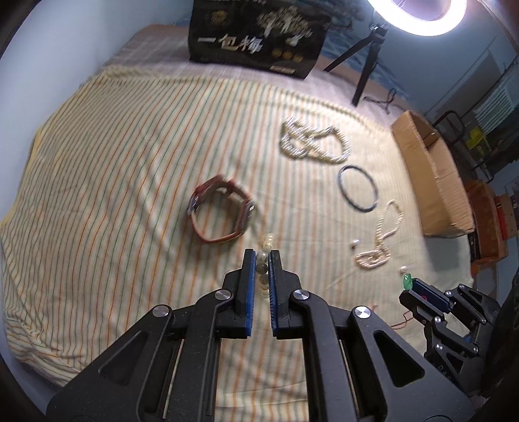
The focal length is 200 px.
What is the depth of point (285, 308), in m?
0.073
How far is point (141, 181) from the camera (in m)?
0.179
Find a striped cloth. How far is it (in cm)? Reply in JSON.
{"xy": [100, 242], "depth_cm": 14.7}
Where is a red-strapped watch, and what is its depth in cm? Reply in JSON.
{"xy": [202, 191], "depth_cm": 17.7}
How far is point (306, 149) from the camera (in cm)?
24.8
